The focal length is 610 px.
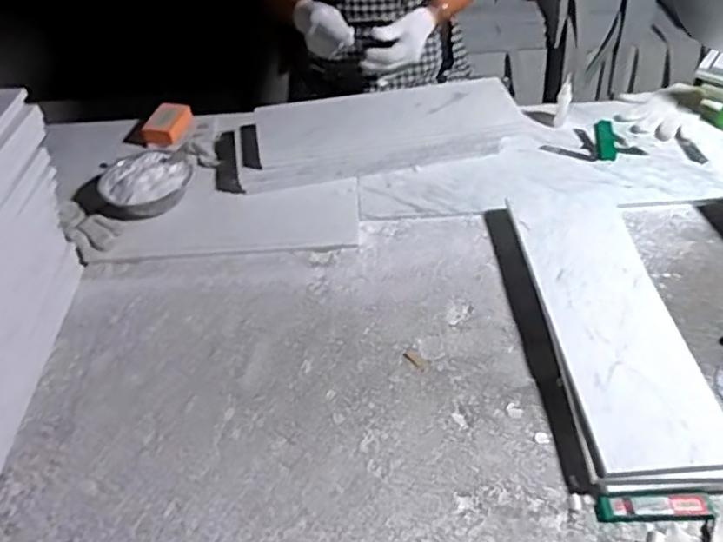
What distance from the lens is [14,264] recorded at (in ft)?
2.532

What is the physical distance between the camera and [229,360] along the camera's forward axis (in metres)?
0.819

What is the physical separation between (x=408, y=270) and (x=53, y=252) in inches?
20.36

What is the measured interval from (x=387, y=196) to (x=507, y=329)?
1.072 ft

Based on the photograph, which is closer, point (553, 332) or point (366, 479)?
point (366, 479)

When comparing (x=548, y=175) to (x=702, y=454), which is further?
(x=548, y=175)

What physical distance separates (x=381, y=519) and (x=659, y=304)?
1.496ft

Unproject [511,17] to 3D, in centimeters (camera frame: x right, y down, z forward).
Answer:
(52.2, -88.3, 211.6)

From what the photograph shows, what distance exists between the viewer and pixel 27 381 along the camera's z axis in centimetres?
78.5

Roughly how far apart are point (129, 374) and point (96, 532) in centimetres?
20.9

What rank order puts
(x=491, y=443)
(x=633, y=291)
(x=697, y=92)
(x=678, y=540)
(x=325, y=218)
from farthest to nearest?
1. (x=697, y=92)
2. (x=325, y=218)
3. (x=633, y=291)
4. (x=491, y=443)
5. (x=678, y=540)

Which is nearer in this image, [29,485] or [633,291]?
[29,485]

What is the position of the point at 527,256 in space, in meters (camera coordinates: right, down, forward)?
(0.238, -0.020, 0.867)

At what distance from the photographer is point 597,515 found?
0.646 metres

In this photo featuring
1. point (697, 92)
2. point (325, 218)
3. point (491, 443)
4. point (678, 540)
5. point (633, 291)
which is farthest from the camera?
point (697, 92)

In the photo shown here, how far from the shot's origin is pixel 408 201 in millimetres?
1020

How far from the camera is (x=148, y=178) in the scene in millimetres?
1020

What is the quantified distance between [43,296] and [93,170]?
1.273 ft

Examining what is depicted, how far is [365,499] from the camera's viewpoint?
0.671 metres

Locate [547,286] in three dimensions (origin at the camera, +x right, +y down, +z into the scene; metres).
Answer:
(0.253, 0.021, 0.824)

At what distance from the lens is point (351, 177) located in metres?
1.053

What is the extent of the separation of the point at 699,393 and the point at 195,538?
59.3 cm

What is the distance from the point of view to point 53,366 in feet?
2.733
